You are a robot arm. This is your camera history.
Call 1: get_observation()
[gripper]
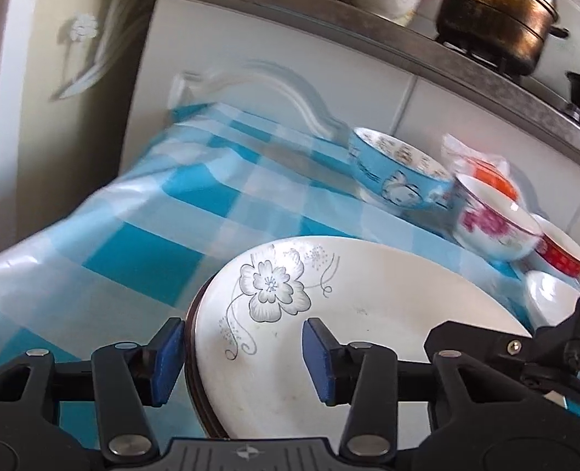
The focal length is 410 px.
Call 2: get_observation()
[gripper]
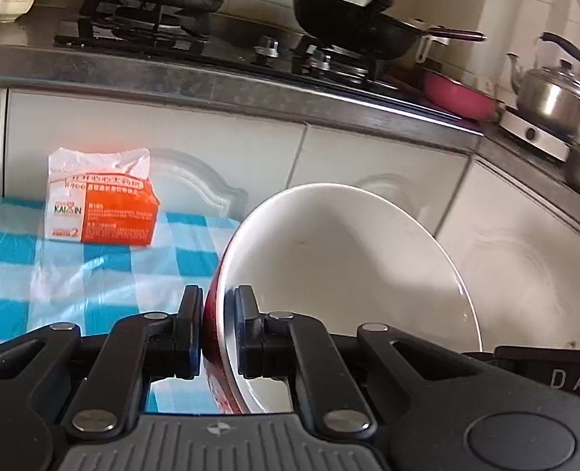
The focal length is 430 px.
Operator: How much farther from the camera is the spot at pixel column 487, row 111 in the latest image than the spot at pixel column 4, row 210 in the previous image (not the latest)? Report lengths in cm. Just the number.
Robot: 48.8
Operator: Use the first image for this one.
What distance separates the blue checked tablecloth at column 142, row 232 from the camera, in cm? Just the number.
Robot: 24.7
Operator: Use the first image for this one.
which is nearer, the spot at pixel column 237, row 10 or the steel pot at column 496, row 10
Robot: spot at pixel column 237, row 10
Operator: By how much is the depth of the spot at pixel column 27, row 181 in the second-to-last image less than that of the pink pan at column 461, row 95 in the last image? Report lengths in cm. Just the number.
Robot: 39.1
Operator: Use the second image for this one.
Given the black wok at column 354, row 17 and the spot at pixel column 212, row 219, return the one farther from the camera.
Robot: black wok at column 354, row 17
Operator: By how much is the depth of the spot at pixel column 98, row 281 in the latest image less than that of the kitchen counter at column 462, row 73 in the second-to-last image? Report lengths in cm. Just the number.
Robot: 10.9
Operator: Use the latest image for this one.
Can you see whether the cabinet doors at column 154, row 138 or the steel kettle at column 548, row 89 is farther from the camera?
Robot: steel kettle
